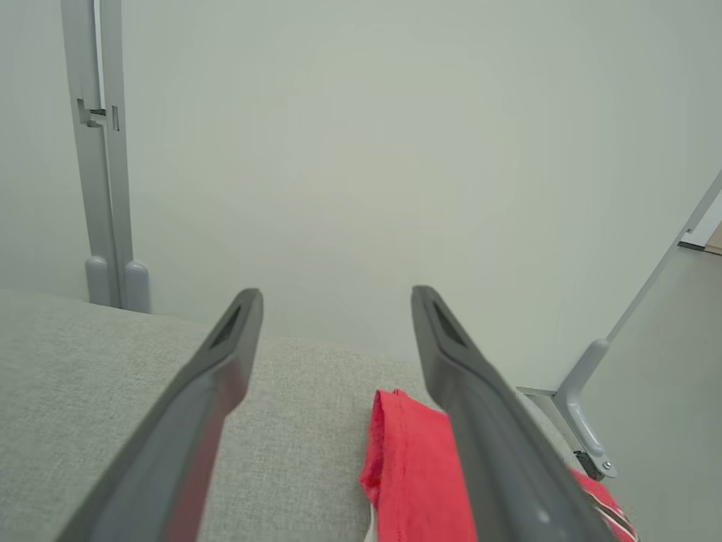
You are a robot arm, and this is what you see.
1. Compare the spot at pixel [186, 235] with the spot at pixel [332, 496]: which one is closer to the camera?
spot at pixel [332, 496]
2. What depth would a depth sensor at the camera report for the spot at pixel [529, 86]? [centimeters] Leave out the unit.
56.0
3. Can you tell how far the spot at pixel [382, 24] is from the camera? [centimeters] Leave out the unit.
50.0
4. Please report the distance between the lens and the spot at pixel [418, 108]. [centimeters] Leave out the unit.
55.6
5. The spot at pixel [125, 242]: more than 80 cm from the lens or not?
Nope
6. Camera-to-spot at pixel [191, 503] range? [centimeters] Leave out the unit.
5.9
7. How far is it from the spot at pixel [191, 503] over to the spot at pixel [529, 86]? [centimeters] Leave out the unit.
64.9
